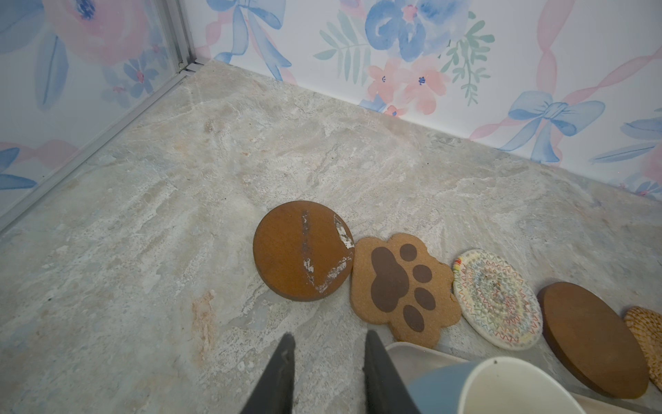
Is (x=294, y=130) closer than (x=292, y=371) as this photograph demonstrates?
No

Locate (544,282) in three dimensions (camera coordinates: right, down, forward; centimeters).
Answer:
(28.0, 8.3, 29.7)

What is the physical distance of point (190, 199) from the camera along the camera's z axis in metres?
0.27

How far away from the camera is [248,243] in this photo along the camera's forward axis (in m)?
0.25

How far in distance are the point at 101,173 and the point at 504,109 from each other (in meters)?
0.62

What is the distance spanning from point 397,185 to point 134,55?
0.46m

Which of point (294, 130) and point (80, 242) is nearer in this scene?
point (80, 242)

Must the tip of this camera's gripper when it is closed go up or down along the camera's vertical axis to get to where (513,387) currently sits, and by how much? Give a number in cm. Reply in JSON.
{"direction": "down", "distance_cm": 4.6}

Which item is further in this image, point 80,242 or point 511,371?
point 80,242

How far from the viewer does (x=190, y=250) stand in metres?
0.24

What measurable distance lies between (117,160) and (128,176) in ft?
0.10

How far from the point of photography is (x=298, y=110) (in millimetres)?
399

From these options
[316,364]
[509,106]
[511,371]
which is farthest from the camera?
[509,106]

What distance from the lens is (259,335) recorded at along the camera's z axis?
0.21 metres

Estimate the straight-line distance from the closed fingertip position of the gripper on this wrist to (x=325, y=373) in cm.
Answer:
13.1

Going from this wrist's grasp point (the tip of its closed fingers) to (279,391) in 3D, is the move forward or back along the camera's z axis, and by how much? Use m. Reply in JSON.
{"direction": "back", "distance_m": 0.028}

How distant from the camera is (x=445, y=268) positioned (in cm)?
27.2

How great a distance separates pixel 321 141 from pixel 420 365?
296 mm

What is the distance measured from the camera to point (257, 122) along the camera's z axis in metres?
0.36

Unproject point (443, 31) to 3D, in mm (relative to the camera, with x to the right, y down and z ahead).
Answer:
(186, -267, 366)

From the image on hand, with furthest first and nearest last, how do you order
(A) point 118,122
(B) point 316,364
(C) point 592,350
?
1. (A) point 118,122
2. (C) point 592,350
3. (B) point 316,364

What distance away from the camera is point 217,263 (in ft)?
0.77

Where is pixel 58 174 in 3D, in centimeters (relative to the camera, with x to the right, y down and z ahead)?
(-35.2, -4.7, 30.5)

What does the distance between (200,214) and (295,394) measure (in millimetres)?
192

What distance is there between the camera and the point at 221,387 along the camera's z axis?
7.15 inches

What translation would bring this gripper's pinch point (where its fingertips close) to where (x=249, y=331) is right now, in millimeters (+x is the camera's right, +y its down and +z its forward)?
(-68, 48, 112)
